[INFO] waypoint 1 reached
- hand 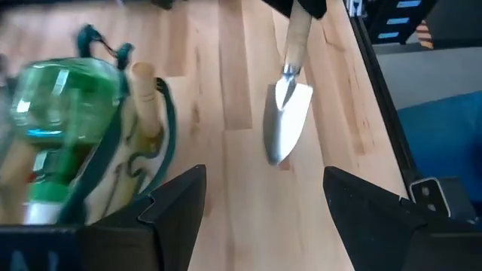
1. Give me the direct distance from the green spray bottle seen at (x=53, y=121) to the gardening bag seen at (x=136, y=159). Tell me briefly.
approx 7 cm
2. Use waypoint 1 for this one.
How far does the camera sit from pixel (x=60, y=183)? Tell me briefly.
Close to 18 cm.
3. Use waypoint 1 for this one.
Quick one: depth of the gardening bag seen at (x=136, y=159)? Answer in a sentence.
I'd estimate 22 cm.
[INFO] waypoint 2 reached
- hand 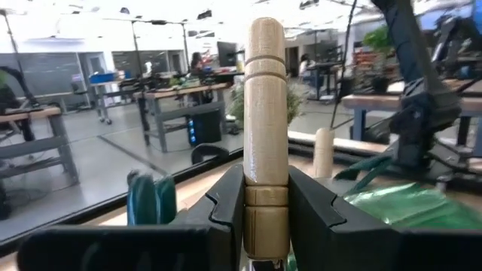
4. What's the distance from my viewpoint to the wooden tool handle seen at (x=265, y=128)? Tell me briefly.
Roughly 9 cm.
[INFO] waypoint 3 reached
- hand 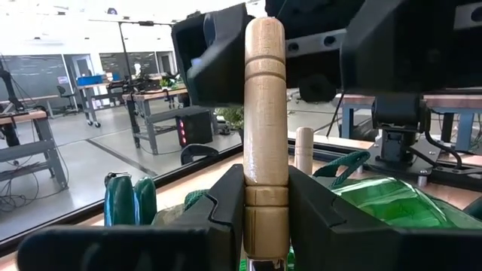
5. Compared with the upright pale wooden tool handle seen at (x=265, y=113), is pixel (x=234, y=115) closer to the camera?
Nope
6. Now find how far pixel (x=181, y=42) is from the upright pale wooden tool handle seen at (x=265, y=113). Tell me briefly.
11 cm or so.
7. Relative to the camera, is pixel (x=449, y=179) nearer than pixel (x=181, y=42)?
Nope
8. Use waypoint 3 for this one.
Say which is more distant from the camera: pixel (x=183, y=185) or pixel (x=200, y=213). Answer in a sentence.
Pixel (x=183, y=185) is deeper.
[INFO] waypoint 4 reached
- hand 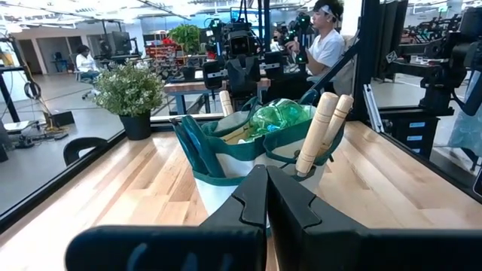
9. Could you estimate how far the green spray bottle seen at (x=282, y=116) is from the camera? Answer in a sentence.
I'd estimate 35 cm.
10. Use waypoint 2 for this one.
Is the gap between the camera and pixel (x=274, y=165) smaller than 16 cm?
Yep
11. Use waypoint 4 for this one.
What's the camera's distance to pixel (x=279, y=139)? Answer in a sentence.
The depth is 28 cm.
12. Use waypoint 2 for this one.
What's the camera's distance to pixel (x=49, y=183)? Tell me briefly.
Somewhere near 255 cm.
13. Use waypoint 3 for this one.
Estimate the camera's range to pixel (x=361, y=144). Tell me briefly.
Somewhere near 65 cm.
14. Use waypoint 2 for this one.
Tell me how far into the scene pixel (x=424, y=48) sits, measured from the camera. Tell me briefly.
43 cm.
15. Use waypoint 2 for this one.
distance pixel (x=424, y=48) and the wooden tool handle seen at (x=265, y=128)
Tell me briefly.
Approximately 49 cm.
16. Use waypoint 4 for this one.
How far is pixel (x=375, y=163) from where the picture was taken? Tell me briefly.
Maybe 45 cm.
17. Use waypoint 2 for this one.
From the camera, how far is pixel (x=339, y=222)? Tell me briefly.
Approximately 6 cm.
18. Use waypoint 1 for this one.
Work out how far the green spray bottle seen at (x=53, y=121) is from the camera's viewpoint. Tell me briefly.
20 cm or so.
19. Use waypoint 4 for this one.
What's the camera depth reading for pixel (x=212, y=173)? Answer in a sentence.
The camera is 28 cm from pixel (x=212, y=173).
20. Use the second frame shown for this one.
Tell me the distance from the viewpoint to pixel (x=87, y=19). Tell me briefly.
Somewhere near 397 cm.
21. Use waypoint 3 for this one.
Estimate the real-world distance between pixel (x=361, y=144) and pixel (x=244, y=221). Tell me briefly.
~64 cm
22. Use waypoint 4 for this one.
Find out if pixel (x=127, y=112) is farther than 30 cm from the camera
Yep
